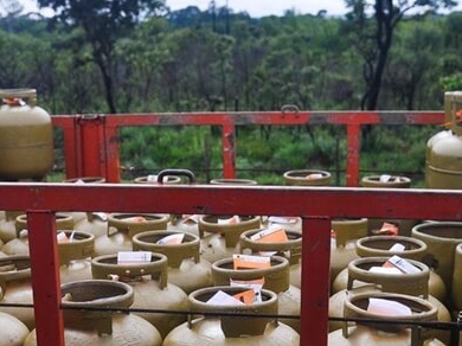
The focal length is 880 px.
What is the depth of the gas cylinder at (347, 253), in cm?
432.8
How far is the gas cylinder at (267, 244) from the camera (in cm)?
400.0
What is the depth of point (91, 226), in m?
5.26
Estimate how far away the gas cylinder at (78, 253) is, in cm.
401.2
